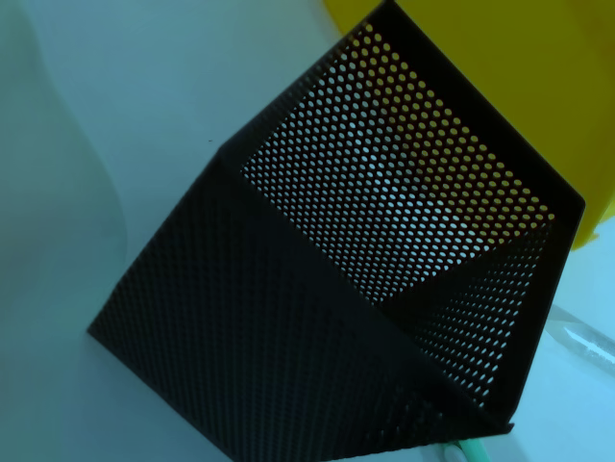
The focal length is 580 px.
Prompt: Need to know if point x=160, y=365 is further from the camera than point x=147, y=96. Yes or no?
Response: No

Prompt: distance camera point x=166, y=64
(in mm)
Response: 240

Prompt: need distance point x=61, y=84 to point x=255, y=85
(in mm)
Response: 82

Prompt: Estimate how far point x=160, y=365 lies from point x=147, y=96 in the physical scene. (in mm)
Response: 112

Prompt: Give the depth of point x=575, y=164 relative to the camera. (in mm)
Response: 220

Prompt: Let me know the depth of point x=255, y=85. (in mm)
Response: 260

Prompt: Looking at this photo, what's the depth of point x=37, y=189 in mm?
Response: 194

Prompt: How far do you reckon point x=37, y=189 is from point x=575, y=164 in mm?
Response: 191

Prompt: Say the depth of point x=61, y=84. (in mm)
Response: 214

